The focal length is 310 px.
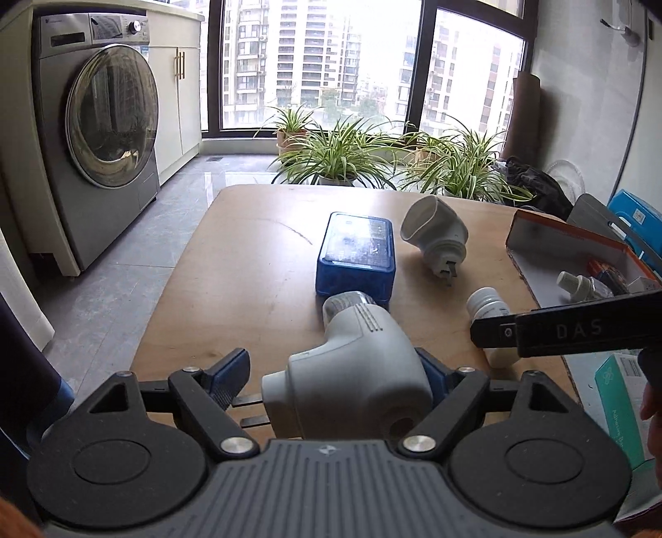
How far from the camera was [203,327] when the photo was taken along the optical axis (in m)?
0.206

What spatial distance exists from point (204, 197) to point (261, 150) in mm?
643

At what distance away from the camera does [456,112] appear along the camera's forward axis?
5.243 feet

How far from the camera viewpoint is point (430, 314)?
0.767 ft

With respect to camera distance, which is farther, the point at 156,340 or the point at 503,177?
the point at 503,177

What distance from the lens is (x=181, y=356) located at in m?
0.185

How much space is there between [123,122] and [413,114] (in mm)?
1544

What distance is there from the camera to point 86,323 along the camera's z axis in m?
0.636

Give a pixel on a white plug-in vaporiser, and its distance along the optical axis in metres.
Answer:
(355, 372), 0.107 metres

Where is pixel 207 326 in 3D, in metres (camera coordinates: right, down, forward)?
(-0.088, 0.031, 0.207)

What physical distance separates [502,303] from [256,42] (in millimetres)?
1886

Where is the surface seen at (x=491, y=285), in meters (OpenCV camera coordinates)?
(0.155, 0.003, 0.269)

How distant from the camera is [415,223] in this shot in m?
0.274

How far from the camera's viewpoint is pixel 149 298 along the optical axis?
2.428 ft

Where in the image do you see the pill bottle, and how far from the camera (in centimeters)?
(488, 304), 20.2 centimeters

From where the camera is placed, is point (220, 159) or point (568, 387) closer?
point (568, 387)

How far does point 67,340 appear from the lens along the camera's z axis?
0.582 m

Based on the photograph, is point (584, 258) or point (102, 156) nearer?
point (584, 258)

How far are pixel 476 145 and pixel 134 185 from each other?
1.646 meters
